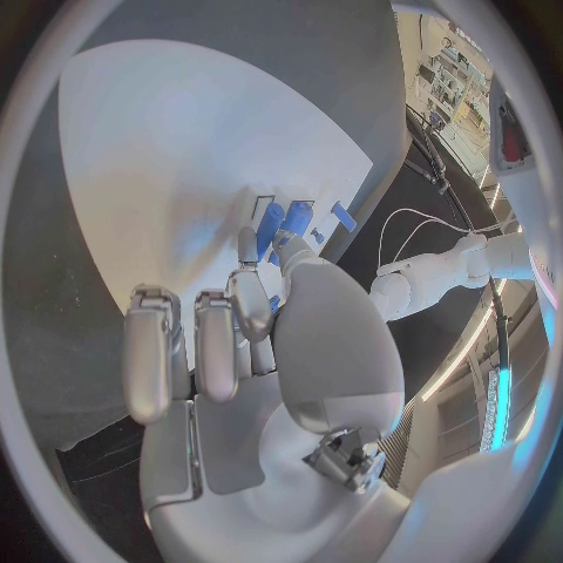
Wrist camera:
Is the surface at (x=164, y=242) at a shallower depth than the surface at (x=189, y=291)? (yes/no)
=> yes
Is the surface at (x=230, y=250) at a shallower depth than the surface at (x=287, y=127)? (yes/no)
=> no
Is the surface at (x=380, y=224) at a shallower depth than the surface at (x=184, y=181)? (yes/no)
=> no
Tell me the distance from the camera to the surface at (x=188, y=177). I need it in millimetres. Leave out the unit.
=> 77
